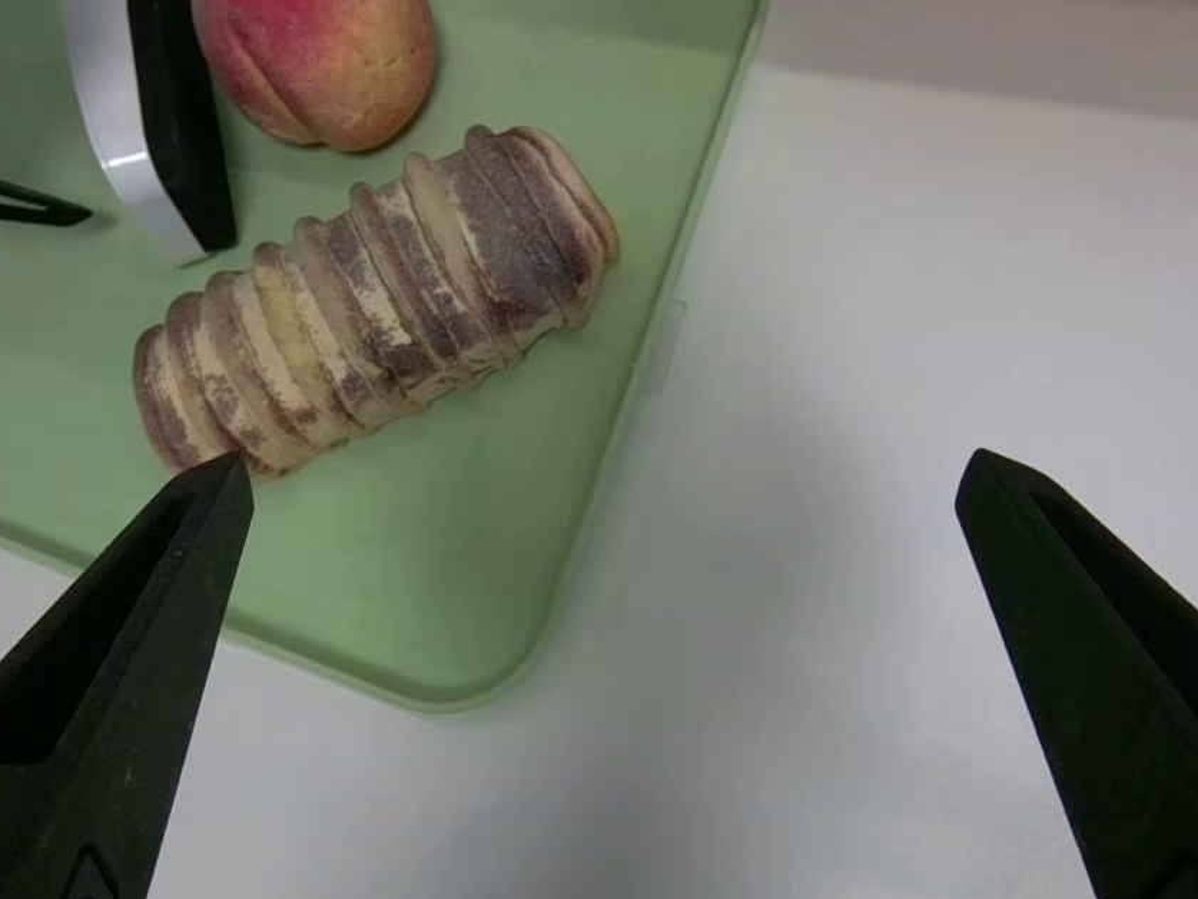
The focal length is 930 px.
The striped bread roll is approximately 6.2 cm in width.
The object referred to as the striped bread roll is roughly 14.8 cm long.
